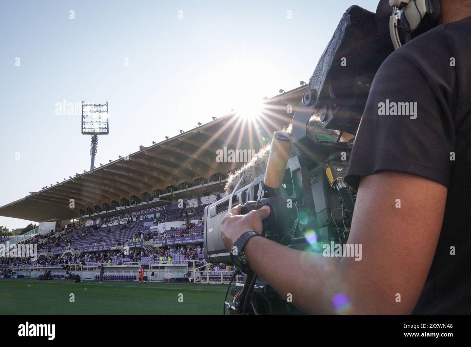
(1) Give me the range from the camera to the camera body. Measure in mm. Just the number.
Solution: 912
(2) How far away does the camera rig sit from the point where this was shot, in mm? Just the number.
Solution: 1009
(3) Checking: how far is the spot at pixel x=412, y=70 from my camera right now, in mm? Just the number.
Solution: 546
